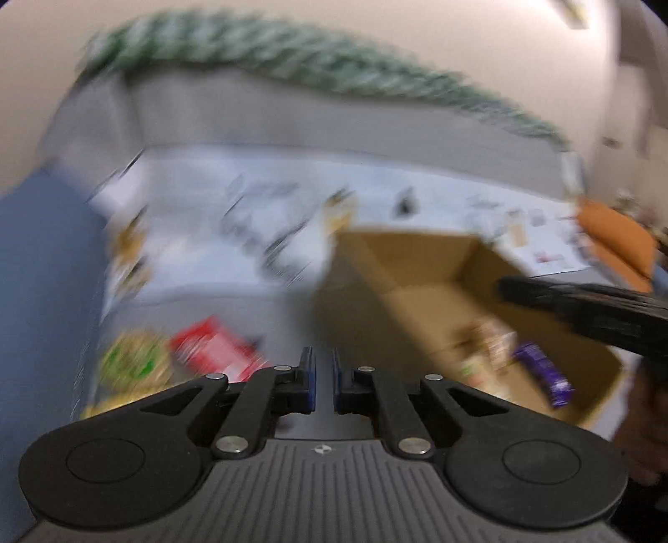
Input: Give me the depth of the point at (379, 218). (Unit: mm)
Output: The camera is 655 millimetres from the point at (379, 218).
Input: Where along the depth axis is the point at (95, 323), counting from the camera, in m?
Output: The depth is 0.300 metres.
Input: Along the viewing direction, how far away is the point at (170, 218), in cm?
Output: Roughly 48.3 centimetres.
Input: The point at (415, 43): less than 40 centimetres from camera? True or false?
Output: False.
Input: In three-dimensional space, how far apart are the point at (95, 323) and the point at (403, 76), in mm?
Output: 733 millimetres
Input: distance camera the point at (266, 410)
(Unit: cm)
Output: Close to 7.8 centimetres.
